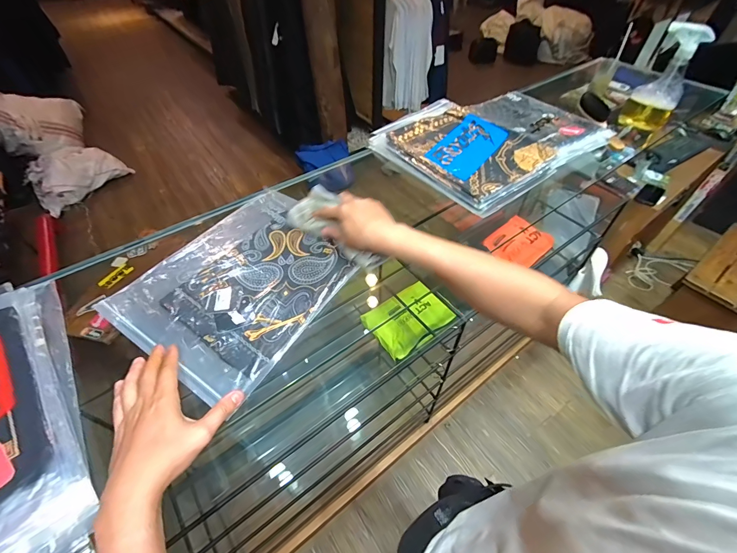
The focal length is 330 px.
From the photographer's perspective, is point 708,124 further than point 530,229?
Yes

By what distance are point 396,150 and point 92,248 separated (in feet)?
7.56

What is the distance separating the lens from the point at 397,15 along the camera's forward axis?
87.28 inches

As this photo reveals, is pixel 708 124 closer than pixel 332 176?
Yes

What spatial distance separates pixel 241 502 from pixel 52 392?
1076mm

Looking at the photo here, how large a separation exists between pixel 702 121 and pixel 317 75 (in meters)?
2.19

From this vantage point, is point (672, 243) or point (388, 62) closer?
point (672, 243)

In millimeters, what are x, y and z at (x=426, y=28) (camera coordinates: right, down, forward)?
(408, -1736, 2340)

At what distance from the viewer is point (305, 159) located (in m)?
2.48

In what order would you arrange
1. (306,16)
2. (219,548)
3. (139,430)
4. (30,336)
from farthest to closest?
(306,16), (219,548), (30,336), (139,430)

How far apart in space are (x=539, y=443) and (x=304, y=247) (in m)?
1.43

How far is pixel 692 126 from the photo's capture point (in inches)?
65.11

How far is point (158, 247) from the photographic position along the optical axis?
1619 mm

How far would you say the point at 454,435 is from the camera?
1.47 meters

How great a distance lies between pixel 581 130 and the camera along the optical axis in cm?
78.9

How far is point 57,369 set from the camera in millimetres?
416

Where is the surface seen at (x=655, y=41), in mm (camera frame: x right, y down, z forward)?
(1260, -1028, 1463)

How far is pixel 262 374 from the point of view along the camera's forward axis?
0.43 m

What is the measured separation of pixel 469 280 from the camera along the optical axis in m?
0.46

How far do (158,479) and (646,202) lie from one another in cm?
165.0

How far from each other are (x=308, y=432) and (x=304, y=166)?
73.38 inches

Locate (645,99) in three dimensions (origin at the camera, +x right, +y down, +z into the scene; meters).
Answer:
(0.662, -0.422, 0.795)

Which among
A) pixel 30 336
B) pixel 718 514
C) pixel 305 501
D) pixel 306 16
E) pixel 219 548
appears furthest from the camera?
pixel 306 16
